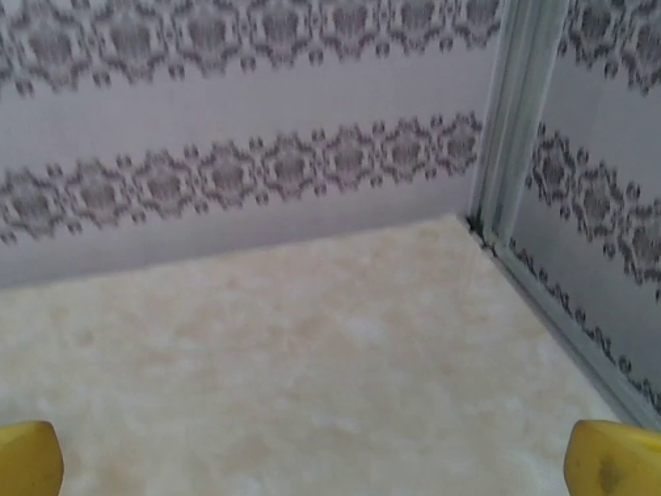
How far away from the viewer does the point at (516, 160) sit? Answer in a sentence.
I'd say 20.9in.
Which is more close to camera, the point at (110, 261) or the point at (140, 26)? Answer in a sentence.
The point at (140, 26) is in front.
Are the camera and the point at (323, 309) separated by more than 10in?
Yes
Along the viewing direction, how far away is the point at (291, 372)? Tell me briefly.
Roughly 15.4in from the viewpoint.
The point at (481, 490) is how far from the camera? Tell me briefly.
Estimated at 12.5in.
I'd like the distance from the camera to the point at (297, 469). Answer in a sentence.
It's roughly 12.9in from the lens.
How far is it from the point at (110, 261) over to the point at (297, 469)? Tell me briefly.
About 11.6in, straight-line.
